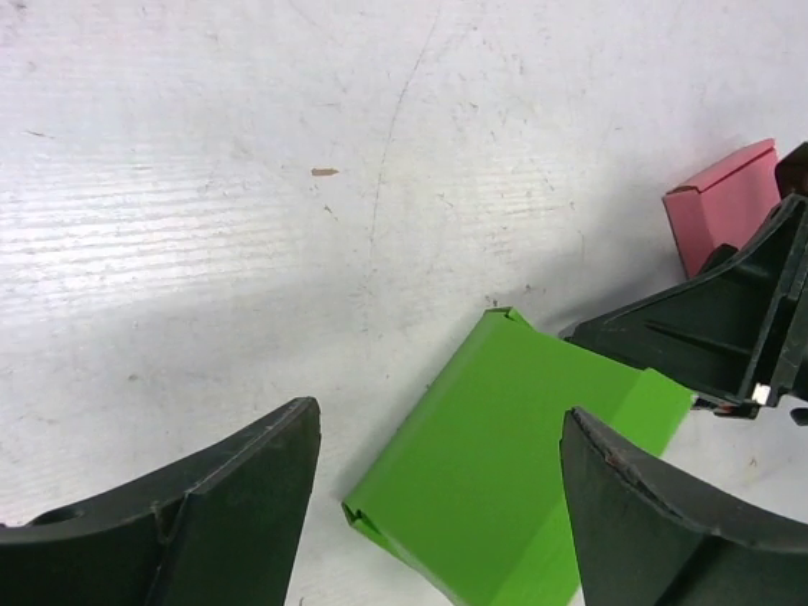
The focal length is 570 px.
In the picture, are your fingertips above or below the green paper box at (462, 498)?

Above.

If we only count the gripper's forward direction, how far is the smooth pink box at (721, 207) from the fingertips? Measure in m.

Around 0.214 m.

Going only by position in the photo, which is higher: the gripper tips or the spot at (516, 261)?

The spot at (516, 261).

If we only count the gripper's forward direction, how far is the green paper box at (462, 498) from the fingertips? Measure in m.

Around 0.021 m.

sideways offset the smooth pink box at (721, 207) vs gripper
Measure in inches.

Right: 6.6 in.

